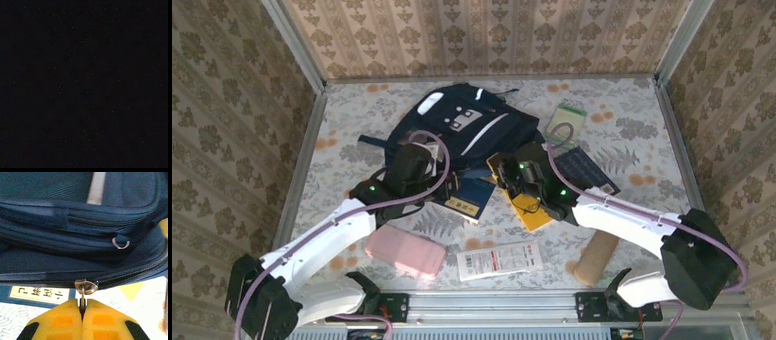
Question: At what distance from the camera does the point at (x=128, y=290) appear?
Answer: Estimated at 310 mm.

Question: quick check: the point at (x=153, y=288) or the yellow label @ (x=39, y=294) closer to cam?
Answer: The nearer one is the yellow label @ (x=39, y=294).

Question: How far does the point at (x=37, y=273) lie from the point of view of this shot?
Answer: Roughly 85 mm.

Question: What's the camera depth reading for the point at (x=56, y=245)?
Answer: The point at (x=56, y=245) sits about 92 mm away.

Question: Quick one: depth of the point at (x=103, y=326)?
Answer: Approximately 61 mm.

Question: For the point at (x=167, y=223) and the point at (x=143, y=325), which is farther from the camera?
Answer: The point at (x=143, y=325) is farther.

